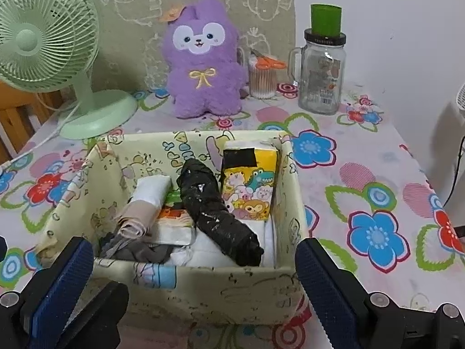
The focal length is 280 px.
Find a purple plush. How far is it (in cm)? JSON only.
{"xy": [207, 77], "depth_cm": 45.1}
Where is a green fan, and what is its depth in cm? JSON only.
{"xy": [39, 21], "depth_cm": 31.6}
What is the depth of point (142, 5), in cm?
49.8
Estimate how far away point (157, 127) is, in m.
0.483
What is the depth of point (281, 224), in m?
0.220
